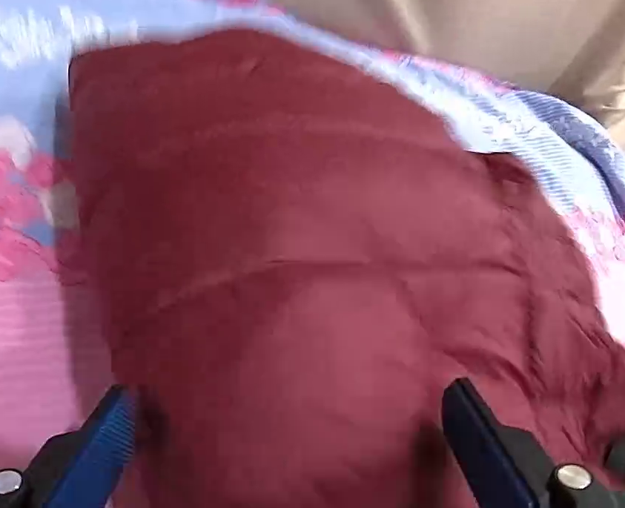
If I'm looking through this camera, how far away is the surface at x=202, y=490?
In camera coordinates, the surface at x=202, y=490 has a depth of 97 mm.
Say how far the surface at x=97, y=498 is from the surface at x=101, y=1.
Going straight from the surface at x=97, y=498 to the surface at x=101, y=1 covers 432 mm.
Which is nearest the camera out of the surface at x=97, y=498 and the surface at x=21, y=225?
Comparing how far the surface at x=97, y=498 and the surface at x=21, y=225 are from the camera, the nearer is the surface at x=97, y=498.
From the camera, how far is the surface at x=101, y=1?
The image puts the surface at x=101, y=1 at a depth of 352 mm.
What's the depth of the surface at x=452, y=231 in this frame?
The depth of the surface at x=452, y=231 is 152 mm.
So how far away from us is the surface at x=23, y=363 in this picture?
Relative to the camera, the surface at x=23, y=363 sits at a depth of 145 mm.
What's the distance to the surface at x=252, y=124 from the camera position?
In camera coordinates, the surface at x=252, y=124 has a depth of 147 mm.
